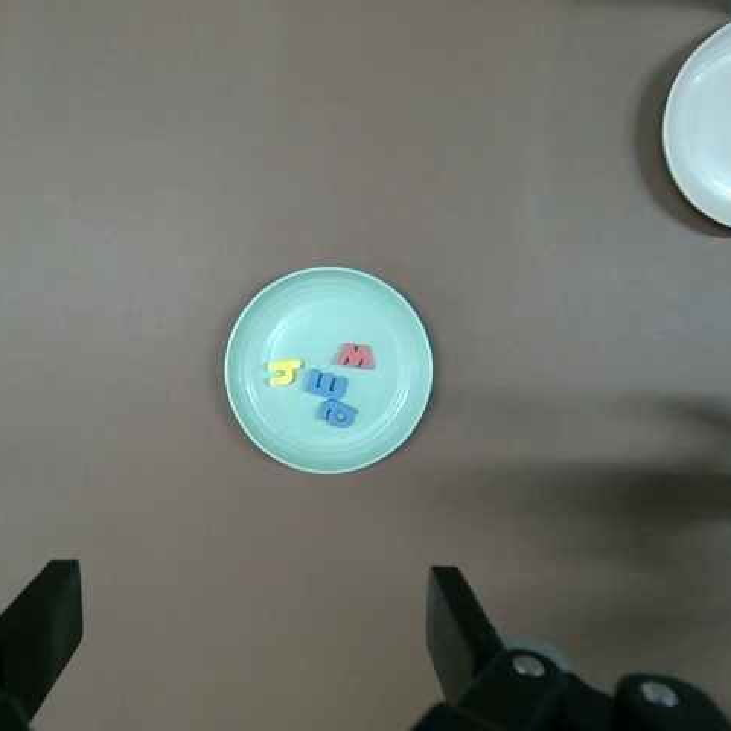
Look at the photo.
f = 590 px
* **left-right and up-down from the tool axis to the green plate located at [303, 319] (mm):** 21 to the right, then 77 up
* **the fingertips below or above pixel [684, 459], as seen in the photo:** below
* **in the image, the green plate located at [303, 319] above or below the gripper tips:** above
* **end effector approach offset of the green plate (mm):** 430
